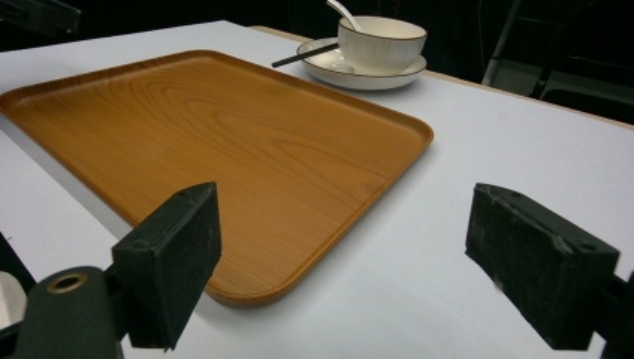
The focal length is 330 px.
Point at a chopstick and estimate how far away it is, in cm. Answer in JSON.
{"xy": [329, 48], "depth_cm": 45.2}
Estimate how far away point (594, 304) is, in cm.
6.6
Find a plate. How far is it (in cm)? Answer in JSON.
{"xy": [349, 78], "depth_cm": 38.9}
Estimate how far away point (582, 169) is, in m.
0.305
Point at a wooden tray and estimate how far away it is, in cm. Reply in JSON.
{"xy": [159, 124], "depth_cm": 31.2}
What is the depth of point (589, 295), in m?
0.066
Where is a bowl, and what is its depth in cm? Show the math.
Position in the image: (382, 50)
Edge pixels: (340, 45), (423, 45)
Size in pixels = 423 - 340 = 83 px
Physical size ≈ 10.3 cm
Distance from the camera = focal length × physical size / size in pixels = 330 × 10.3 / 83 = 41.0 cm
